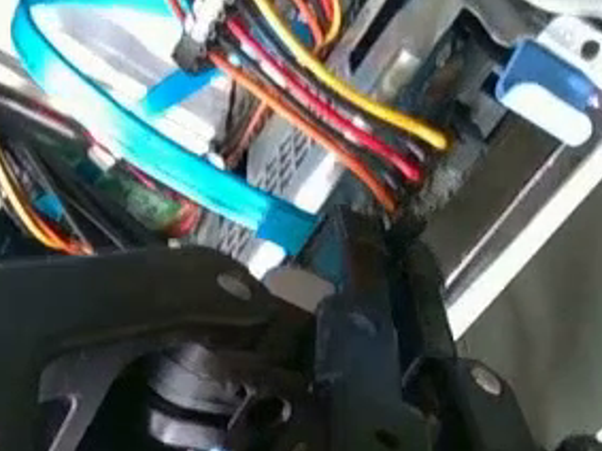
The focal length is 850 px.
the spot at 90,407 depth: 9 cm.
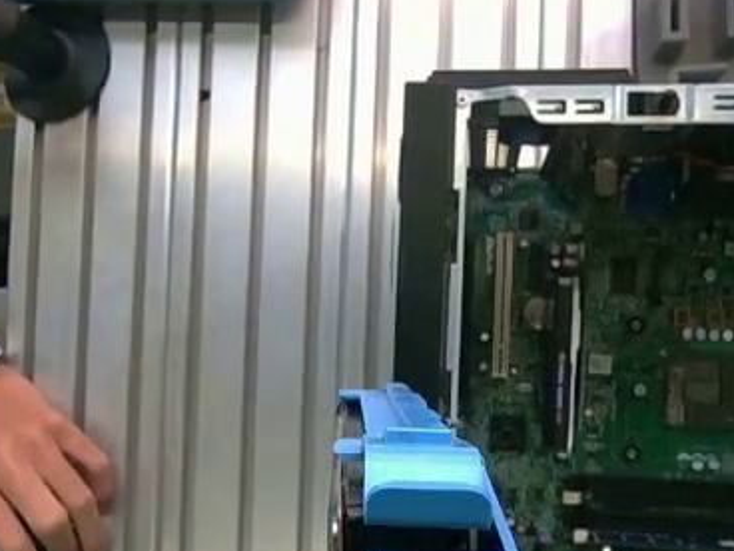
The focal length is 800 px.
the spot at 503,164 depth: 46 cm.
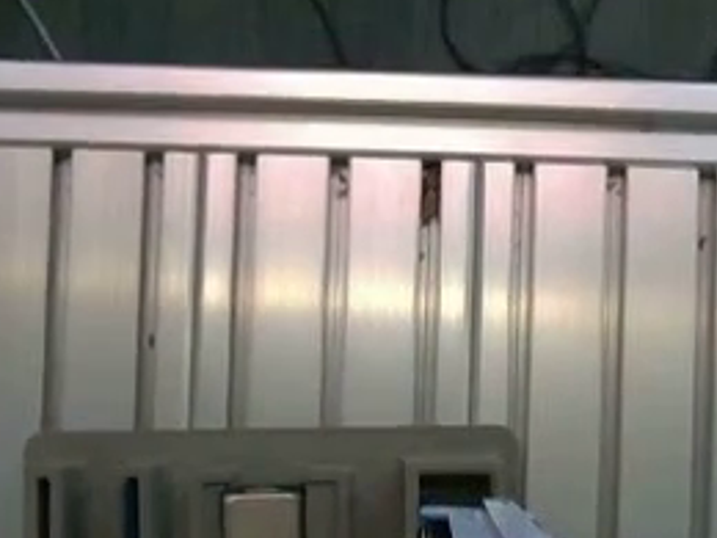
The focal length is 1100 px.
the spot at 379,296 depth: 47 cm.
